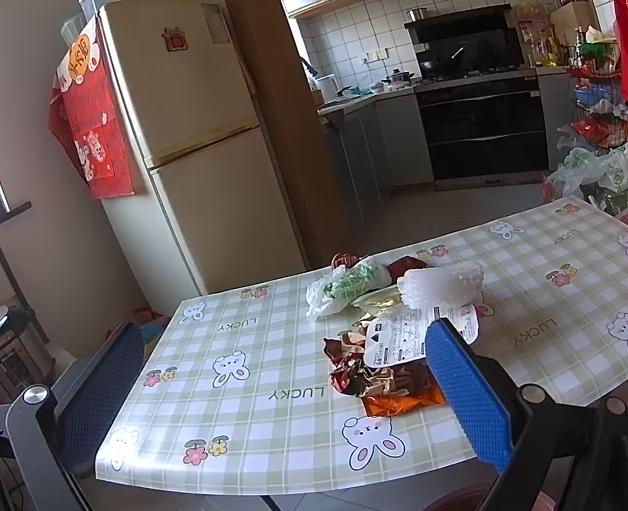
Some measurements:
Input: camera to the surface at 87,421 longer than camera to the surface at 244,139?
Output: No.
Input: Please identify which of the surface at 62,247 and the surface at 561,213 is nearest the camera.
Output: The surface at 561,213.
Input: Could you estimate how far the surface at 299,388 is from the camera, in millimeters?
Output: 553 mm.
Input: how far is the surface at 62,247 from the surface at 87,421 in real life
(Unit: millimeters)
Output: 1366 mm.
Input: What depth does the camera see the surface at 53,282 at, in millimeters?
Output: 1058 mm.
Input: Checking: how far is the surface at 53,282 from the surface at 299,388, in millimeters?
Output: 1100 mm.
Input: At what distance from the camera does the surface at 316,213 appear, in millimeters?
Output: 1394 mm.
